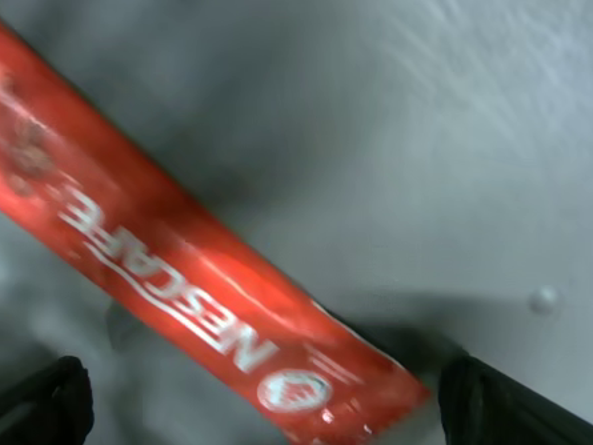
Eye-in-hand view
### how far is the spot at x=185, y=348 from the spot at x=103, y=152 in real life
1.7 inches

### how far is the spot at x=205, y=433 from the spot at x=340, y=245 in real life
2.4 inches

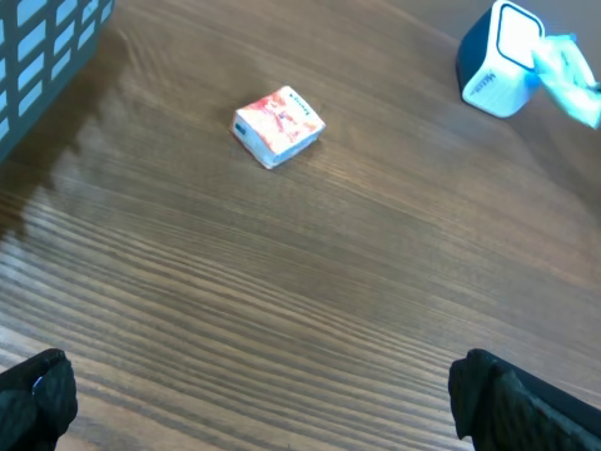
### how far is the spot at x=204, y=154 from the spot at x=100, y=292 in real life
5.6 inches

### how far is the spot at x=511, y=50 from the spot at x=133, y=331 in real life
21.6 inches

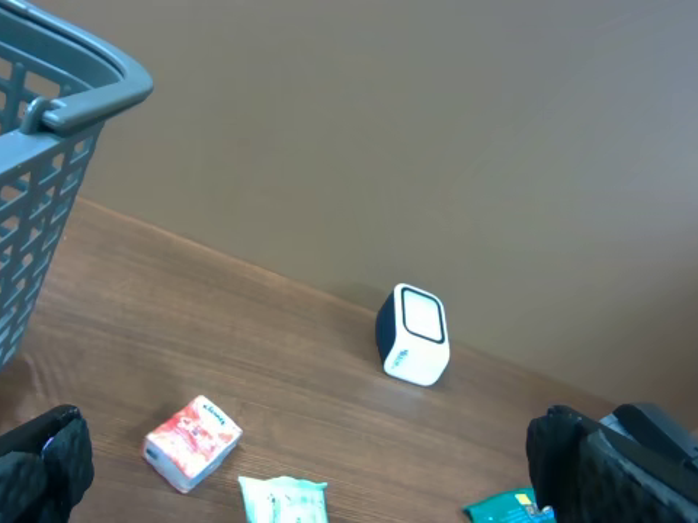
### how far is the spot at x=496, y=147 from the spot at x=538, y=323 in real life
13.4 inches

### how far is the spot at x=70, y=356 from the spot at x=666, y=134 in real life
31.6 inches

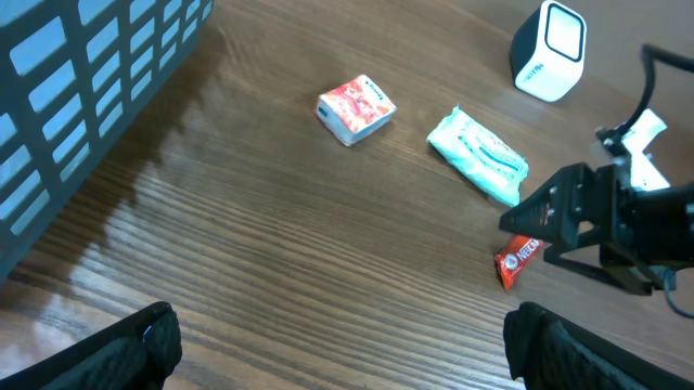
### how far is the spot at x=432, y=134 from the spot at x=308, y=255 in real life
7.7 inches

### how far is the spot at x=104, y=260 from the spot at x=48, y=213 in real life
1.7 inches

